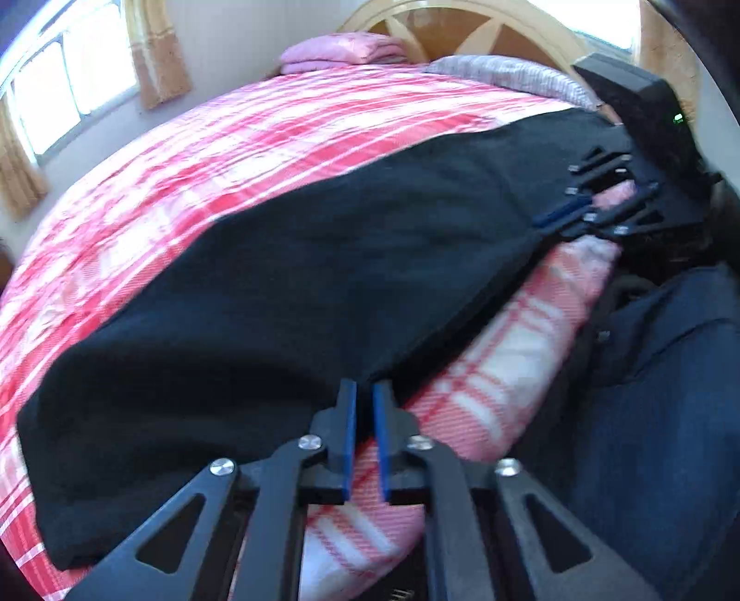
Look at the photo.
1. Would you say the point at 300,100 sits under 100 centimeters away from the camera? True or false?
True
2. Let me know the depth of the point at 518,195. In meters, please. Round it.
0.21 meters
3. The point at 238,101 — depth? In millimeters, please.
683 millimeters
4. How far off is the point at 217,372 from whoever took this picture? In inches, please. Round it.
5 inches
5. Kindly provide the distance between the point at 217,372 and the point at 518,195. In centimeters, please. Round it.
26 centimeters
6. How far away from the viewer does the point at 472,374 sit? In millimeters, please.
141 millimeters
